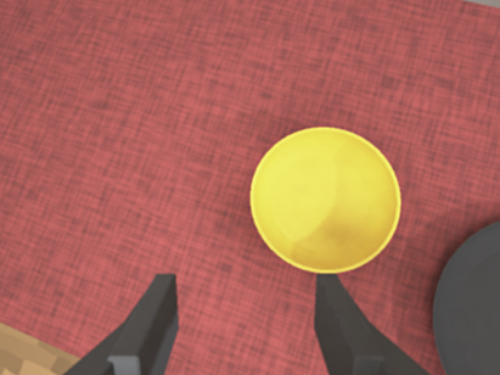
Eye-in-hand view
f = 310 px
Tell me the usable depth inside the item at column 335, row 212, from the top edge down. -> About 3.5 cm
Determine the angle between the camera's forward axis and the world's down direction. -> About 10°
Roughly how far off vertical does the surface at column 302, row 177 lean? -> About 90°
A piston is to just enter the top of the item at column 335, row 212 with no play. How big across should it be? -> About 14.0 cm
